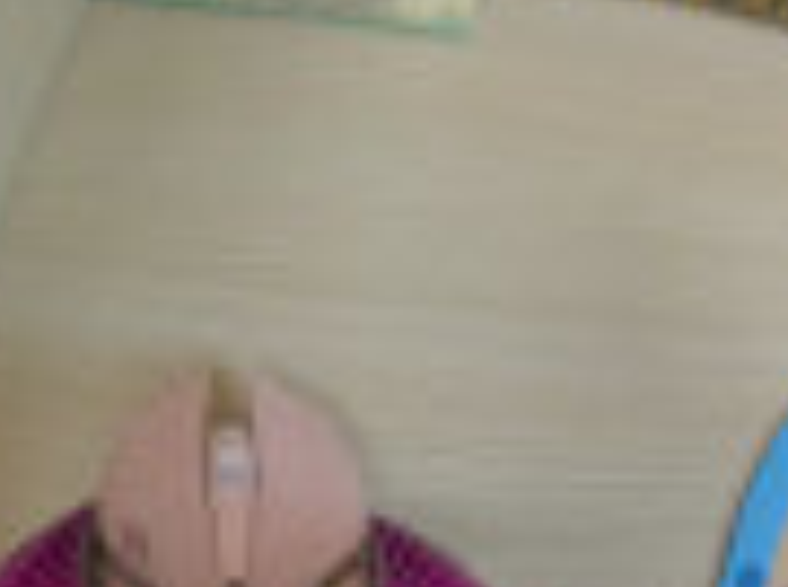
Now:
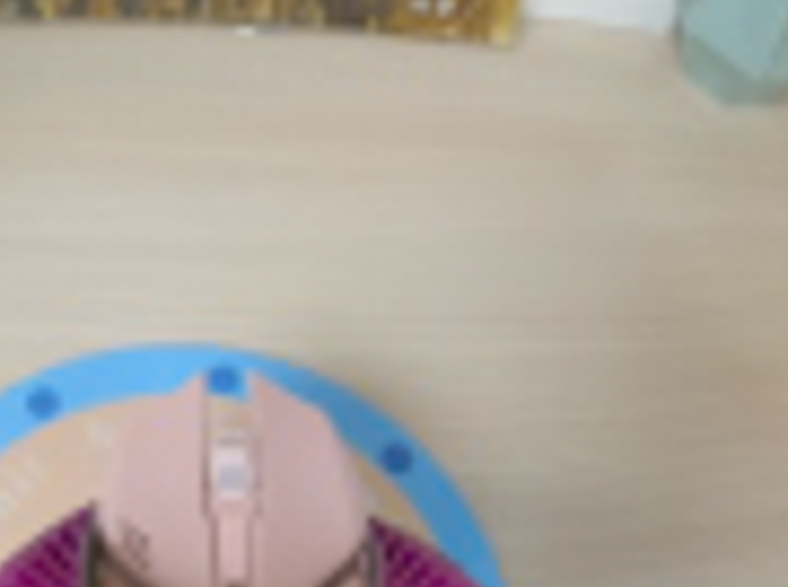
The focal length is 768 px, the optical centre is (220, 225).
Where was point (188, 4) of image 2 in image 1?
[771, 4]
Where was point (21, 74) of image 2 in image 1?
[641, 50]
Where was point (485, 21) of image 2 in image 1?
out of view
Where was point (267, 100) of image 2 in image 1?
out of view
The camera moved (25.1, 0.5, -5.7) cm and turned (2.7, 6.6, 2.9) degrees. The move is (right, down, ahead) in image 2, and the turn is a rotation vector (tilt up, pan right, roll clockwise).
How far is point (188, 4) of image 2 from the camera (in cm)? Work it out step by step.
In image 1: (771, 4)
Lens distortion: too large to triangulate
Estimated depth ≈ 39.0 cm
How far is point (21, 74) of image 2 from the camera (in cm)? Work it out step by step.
In image 1: (641, 50)
Lens distortion: too large to triangulate
Estimated depth ≈ 38.1 cm
